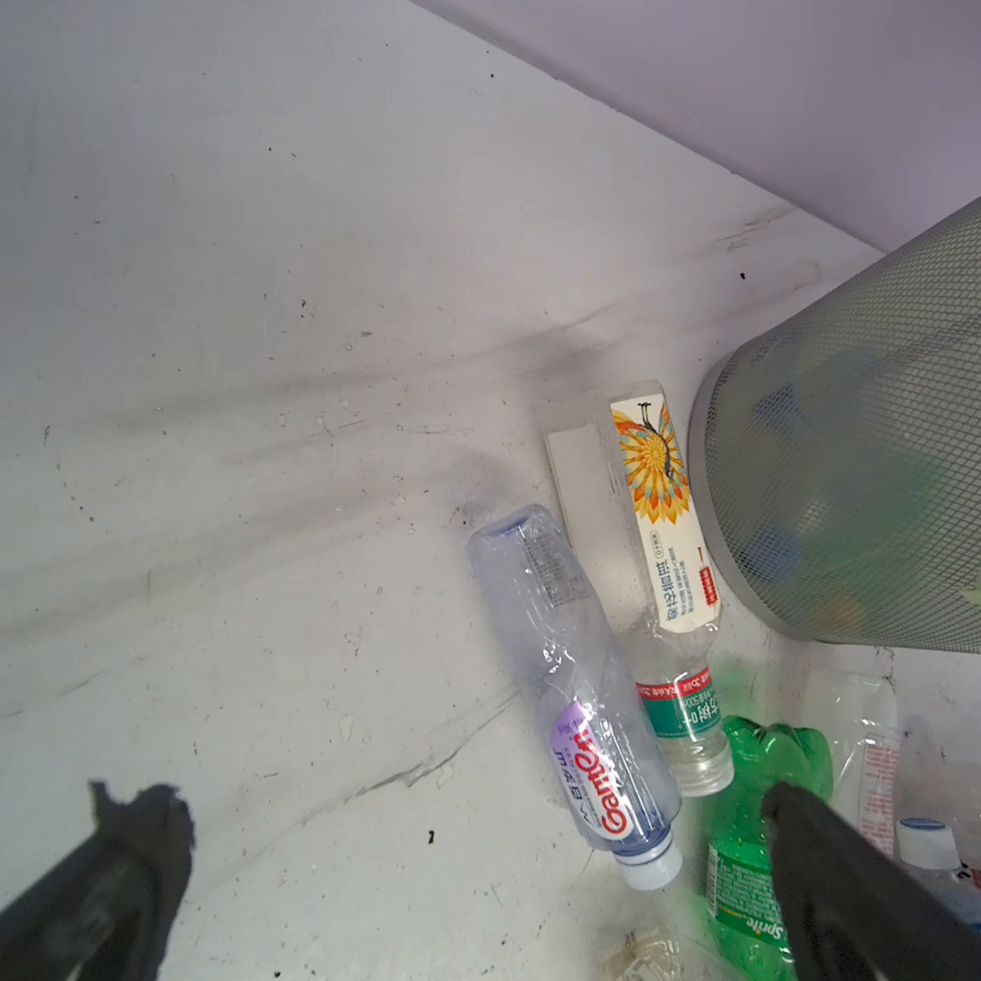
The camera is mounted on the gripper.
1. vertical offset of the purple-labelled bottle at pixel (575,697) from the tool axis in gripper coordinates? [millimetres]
120 mm down.
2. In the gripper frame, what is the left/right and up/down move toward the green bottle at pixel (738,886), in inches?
5 in right; 9 in down.
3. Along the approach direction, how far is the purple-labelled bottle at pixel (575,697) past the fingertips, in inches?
~6 in.
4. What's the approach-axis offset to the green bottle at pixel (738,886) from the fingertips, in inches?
~5 in.
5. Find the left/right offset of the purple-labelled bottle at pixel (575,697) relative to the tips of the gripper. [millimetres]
42 mm right.
